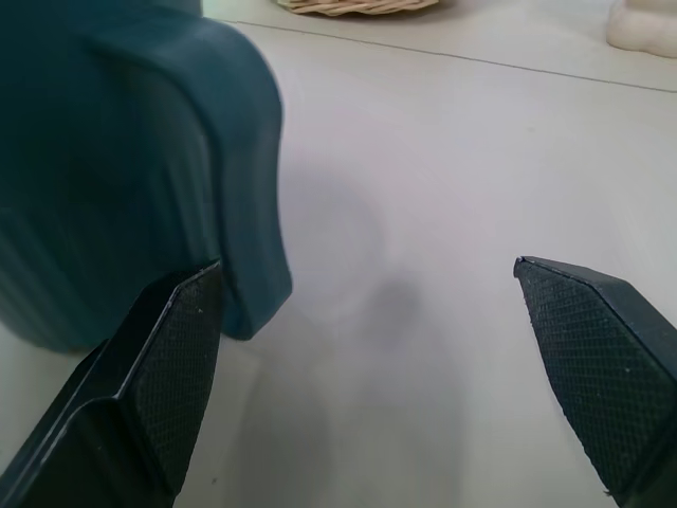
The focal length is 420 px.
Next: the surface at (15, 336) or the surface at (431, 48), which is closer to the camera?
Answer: surface at (15, 336)
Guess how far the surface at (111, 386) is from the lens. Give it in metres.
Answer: 0.056
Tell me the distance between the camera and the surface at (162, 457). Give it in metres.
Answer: 0.063
